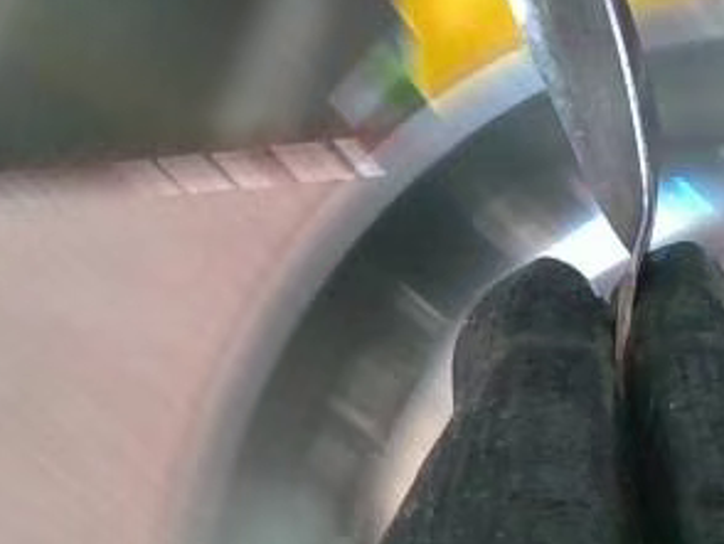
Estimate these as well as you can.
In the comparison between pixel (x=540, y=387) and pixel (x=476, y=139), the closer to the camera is pixel (x=540, y=387).
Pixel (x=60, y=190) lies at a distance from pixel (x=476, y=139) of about 6.9 inches.
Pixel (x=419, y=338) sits 6.8 inches from the camera.
